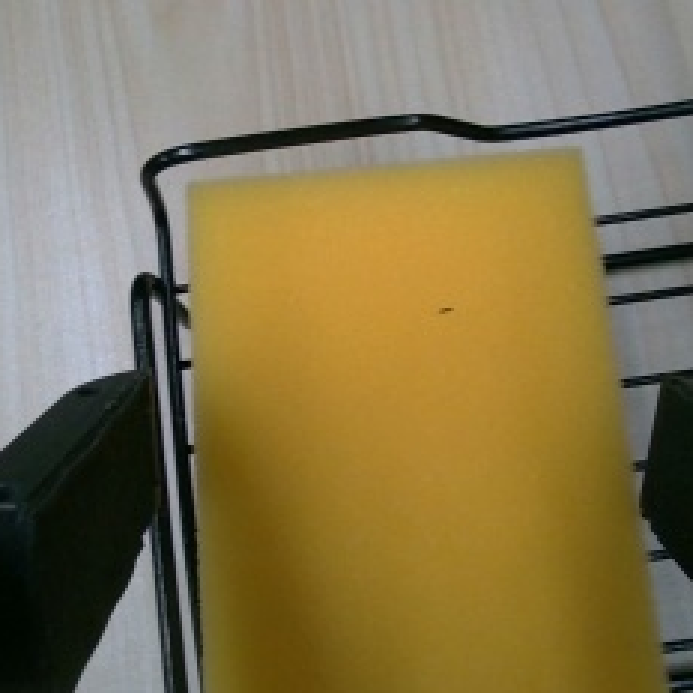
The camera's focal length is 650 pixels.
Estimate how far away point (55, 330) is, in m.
0.18
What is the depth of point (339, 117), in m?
0.19
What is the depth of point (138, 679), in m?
0.16
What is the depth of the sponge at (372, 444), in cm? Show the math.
Physical span ≈ 6.5 cm
Edges: (199, 453), (622, 432)
Apparent span = √((622 − 199)² + (453 − 432)²) = 424 px
Depth = focal length × physical span / apparent span = 650 × 6.5 / 424 = 10.0 cm
